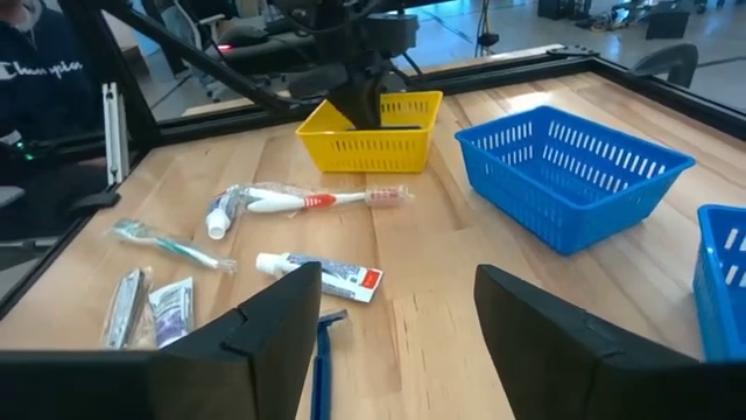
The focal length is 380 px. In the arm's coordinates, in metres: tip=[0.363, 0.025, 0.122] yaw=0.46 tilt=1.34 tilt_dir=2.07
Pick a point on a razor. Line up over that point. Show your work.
Razor: at (323, 351)
Spot straight below the gripper: below the picture
Error right in the picture ≈ -0.063 m
Error up in the picture ≈ 0.076 m
Picture right, in the arm's axes = (cos(yaw), sin(yaw)) = (cos(0.46), sin(0.46)) = (0.896, 0.444)
Picture up, in the arm's axes = (-sin(yaw), cos(yaw)) = (-0.444, 0.896)
Move = error right × picture right + error up × picture up = -0.063 × (0.896, 0.444) + 0.076 × (-0.444, 0.896) = (-0.090, 0.040) m
Goal = tip + move = (0.363, 0.025) + (-0.090, 0.040) = (0.273, 0.065) m
Length of the move = √((-0.090)² + 0.040²) = 0.098 m
Lined up before the move (within 0.02 m)? 0.098 ≥ 0.02, so no
